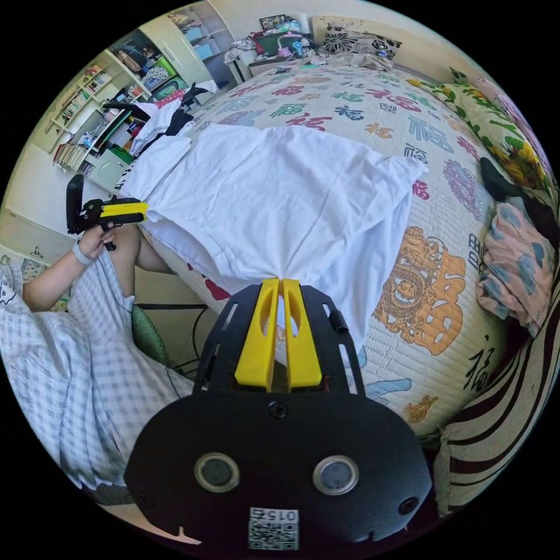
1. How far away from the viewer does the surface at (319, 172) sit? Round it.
19 cm
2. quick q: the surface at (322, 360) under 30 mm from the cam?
No
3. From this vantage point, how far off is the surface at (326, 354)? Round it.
7 cm
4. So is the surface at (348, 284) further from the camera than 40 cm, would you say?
No
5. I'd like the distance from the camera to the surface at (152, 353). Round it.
23 cm
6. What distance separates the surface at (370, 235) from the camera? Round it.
16 cm
